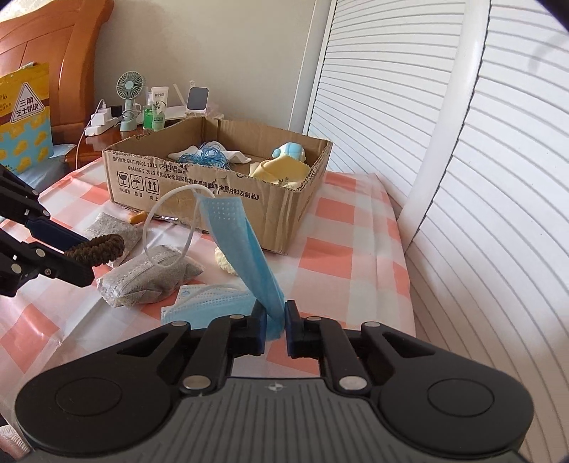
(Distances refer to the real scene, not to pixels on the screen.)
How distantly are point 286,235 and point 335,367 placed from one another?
20.1 cm

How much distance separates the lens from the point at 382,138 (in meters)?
0.516

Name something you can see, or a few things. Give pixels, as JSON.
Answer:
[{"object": "blue face mask", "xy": [245, 245]}]

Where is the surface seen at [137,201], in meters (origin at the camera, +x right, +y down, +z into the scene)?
(-0.169, -0.053, 0.292)

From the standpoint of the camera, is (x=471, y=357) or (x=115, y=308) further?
(x=471, y=357)

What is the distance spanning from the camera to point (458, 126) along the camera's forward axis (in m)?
0.266

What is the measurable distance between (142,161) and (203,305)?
18.7 centimetres

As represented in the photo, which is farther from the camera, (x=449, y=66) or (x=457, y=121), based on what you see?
(x=449, y=66)

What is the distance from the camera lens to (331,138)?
0.775 meters

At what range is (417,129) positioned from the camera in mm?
398

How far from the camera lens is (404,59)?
1.300 feet

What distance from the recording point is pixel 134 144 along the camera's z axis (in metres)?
0.317

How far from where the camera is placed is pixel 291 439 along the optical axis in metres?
0.039

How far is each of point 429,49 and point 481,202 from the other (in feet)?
1.031

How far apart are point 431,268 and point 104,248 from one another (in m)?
0.389

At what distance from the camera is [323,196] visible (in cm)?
40.4

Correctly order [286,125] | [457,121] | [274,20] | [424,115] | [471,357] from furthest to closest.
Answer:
[286,125]
[274,20]
[424,115]
[457,121]
[471,357]

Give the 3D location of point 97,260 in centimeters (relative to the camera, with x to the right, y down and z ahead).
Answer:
(-12.5, 1.2, 15.7)
